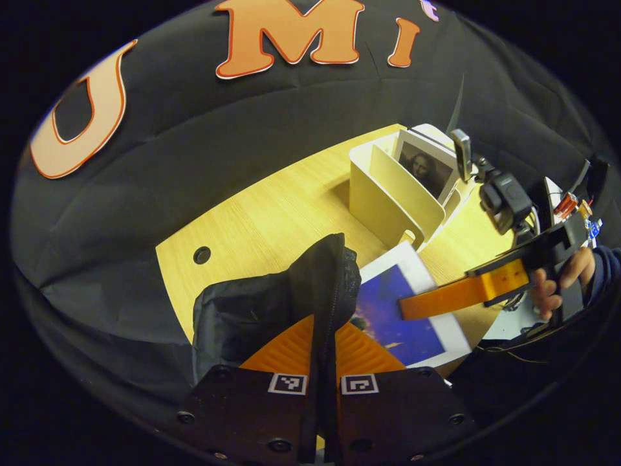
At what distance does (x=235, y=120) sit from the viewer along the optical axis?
0.383 m

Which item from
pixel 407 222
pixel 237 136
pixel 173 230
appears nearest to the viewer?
pixel 407 222

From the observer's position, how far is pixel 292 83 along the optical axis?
36.5 cm

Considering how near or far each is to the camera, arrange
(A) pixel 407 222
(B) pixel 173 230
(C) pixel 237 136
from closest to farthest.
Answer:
(A) pixel 407 222
(C) pixel 237 136
(B) pixel 173 230

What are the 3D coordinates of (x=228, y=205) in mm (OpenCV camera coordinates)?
(-247, -94, 581)

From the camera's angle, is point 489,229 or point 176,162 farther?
point 489,229

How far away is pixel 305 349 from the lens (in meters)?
0.092

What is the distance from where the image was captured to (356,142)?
2.290ft

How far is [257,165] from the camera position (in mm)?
554

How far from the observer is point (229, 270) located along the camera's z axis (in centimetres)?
47.1

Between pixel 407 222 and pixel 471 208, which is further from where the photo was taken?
pixel 471 208

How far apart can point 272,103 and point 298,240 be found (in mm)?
389

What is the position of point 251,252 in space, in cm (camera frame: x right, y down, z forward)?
(-14.4, 5.5, 49.2)

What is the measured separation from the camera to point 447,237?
0.468 metres

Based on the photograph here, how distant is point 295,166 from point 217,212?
0.301 m

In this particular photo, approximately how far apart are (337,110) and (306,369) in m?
0.676

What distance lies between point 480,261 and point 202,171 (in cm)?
77.9

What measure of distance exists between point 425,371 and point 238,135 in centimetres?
54.2

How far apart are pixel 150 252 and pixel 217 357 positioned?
1.487ft

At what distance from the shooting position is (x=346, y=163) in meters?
0.638

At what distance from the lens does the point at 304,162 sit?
65.3cm

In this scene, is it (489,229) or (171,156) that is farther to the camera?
(489,229)

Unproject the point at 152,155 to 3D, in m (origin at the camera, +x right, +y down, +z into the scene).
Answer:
(-0.337, -0.189, 0.316)
